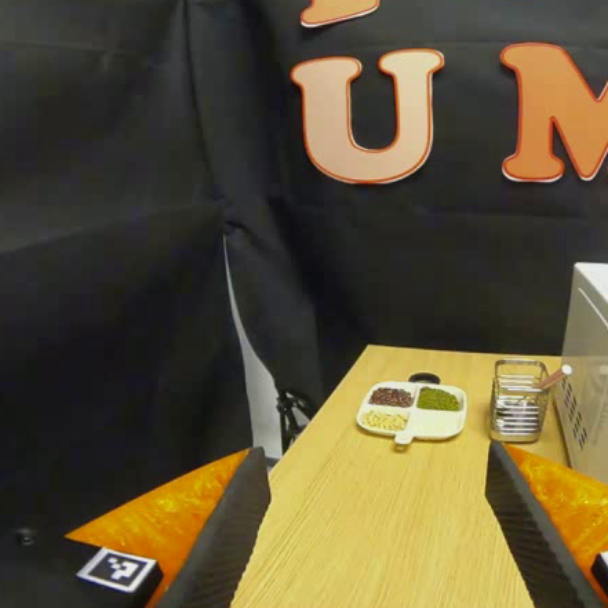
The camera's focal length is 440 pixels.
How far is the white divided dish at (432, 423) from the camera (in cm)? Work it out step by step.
Actual size ≈ 16.1 cm
Edge pixels: (357, 415), (465, 415)
Size in pixels = 465 − 357 = 108 px
Depth = focal length × actual size / size in pixels = 440 × 16.1 / 108 = 65.6 cm
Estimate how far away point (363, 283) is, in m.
1.00
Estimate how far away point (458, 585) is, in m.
0.31
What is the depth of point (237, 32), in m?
0.95
